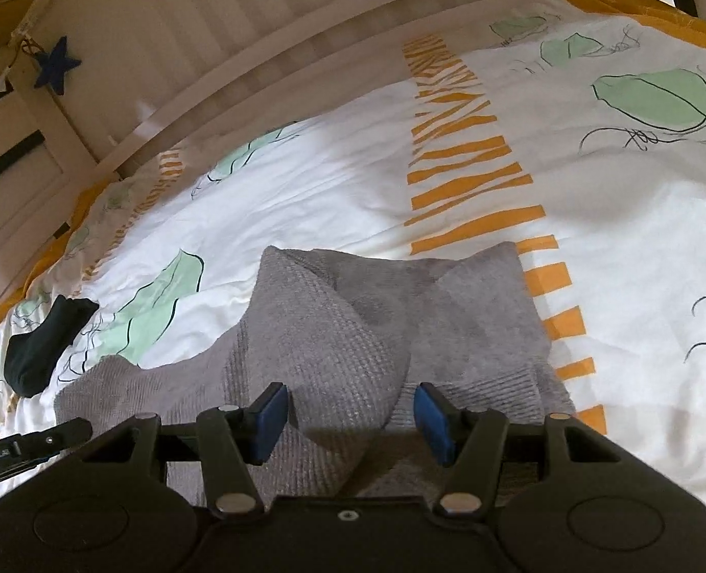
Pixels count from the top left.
From the camera's point of view, how much farther is the point at x=173, y=7 than the point at x=511, y=125? A rough figure will do. -> Approximately 51 centimeters.
The dark folded garment at x=39, y=347 vs the point at x=93, y=136, which is nearer the lens? -> The dark folded garment at x=39, y=347.
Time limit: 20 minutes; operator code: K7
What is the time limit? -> The time limit is 20 minutes.
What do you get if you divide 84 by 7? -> Twelve
Is it more than 8 centimeters from the camera to the point at x=639, y=364? Write 1 for yes and 0 for no. -> 1
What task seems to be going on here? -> The gripper seems to be handling or folding clothing on a bed.
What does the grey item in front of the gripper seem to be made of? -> Ribbed, soft fabric
Give the depth of the point at x=198, y=264 relative to the camera. A rough figure will do. -> Approximately 46 centimeters.
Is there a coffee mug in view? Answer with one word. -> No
